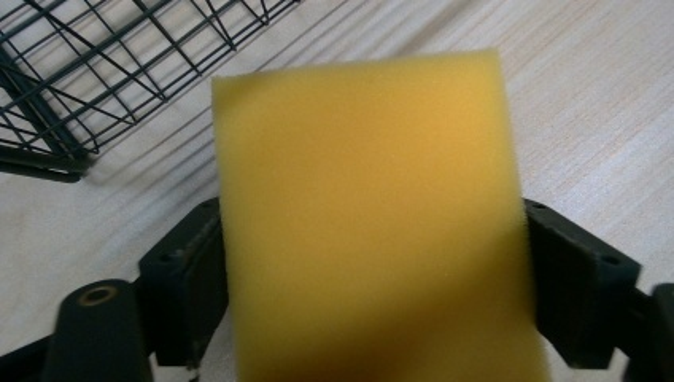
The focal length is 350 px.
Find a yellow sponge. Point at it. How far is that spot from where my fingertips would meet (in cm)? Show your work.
Where the fingertips would meet: pixel (366, 214), depth ≈ 11.4 cm
Yellow sponge: pixel (372, 215), depth ≈ 7.4 cm
Ahead = object depth − fingertip depth = 7.4 − 11.4 = -4.0 cm
Right of the fingertips ≈ -0.2 cm
Down from the fingertips ≈ -0.2 cm
Straight-line distance = √(ahead² + right² + down²) = √((-4.0)² + (-0.2)² + (-0.2)²) = 4.0 cm
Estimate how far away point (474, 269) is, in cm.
7.5
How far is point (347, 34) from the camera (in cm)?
11.3
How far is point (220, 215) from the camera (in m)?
0.08
